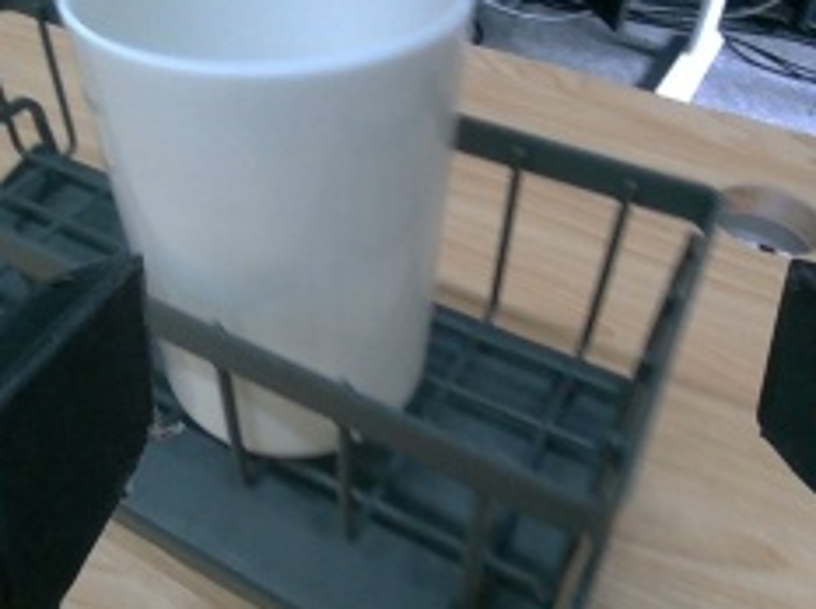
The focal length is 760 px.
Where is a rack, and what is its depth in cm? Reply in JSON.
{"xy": [415, 540], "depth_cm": 19.1}
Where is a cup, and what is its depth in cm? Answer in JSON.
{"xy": [264, 22], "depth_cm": 16.9}
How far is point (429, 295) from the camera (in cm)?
16.8
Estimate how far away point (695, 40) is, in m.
1.686
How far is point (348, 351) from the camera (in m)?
0.152
